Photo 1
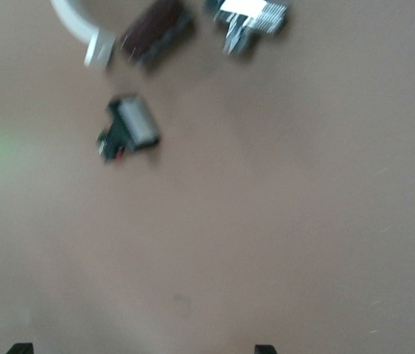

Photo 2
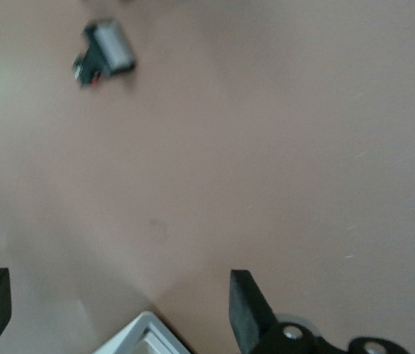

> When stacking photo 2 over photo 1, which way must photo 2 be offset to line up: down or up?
down
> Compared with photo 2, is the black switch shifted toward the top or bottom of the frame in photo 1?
bottom
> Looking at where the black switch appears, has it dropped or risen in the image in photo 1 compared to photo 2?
dropped
